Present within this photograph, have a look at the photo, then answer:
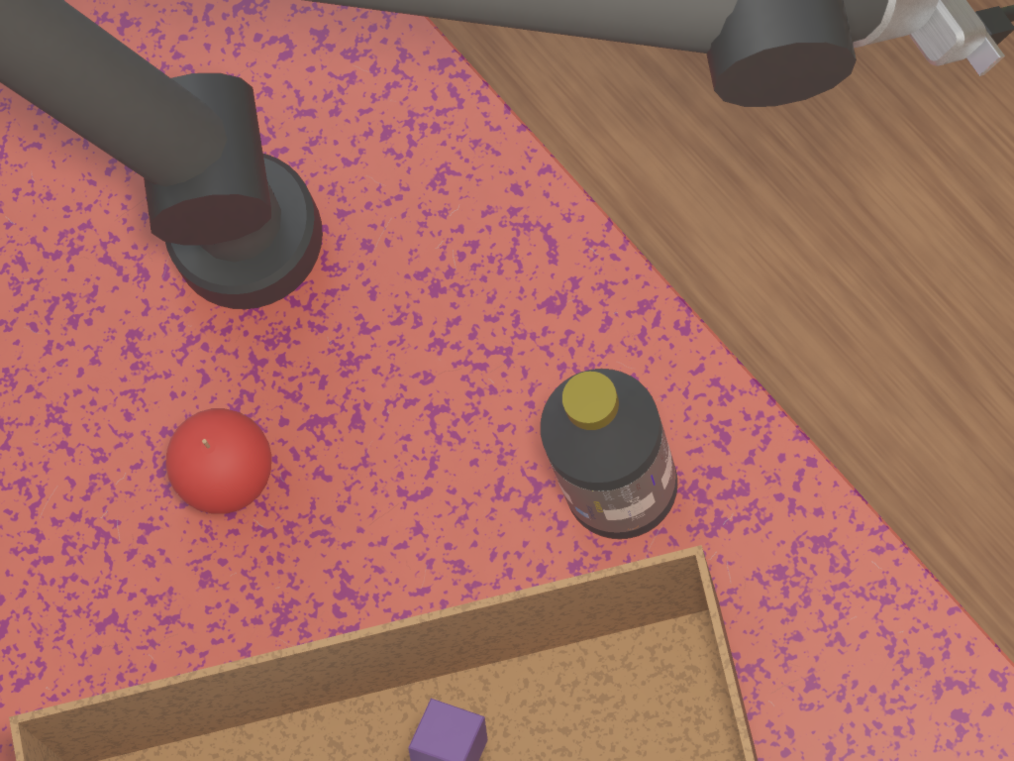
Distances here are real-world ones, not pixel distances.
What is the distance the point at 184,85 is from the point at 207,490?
240 mm

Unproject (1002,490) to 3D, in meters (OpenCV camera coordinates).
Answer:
(0.393, 0.088, 2.689)

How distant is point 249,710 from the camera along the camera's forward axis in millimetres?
1976

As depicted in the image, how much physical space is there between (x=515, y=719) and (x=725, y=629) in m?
0.13

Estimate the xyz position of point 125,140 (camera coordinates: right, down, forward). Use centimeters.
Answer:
(-21.1, -13.3, 187.5)

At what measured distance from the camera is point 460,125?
211.0cm

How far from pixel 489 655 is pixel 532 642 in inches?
1.05

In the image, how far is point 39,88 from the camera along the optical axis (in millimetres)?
1798

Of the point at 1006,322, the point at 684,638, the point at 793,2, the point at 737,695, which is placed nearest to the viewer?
the point at 793,2

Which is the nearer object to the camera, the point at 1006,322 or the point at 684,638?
the point at 684,638

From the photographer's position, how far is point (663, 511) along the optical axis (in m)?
2.00

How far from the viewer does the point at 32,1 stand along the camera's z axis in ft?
5.75

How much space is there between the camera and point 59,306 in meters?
2.11

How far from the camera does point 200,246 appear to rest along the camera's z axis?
206.9 centimetres

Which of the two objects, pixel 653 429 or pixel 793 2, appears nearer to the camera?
pixel 793 2

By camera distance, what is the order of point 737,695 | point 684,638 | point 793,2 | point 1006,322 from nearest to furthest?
point 793,2
point 737,695
point 684,638
point 1006,322

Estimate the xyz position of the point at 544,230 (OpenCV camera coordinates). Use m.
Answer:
(0.023, -0.092, 2.080)

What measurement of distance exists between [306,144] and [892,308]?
77.3 centimetres

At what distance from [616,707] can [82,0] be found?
58.5 centimetres

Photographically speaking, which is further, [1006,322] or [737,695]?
[1006,322]

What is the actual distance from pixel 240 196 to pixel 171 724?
0.31m

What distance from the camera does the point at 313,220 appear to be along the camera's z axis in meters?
2.07

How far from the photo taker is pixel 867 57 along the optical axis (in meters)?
2.82
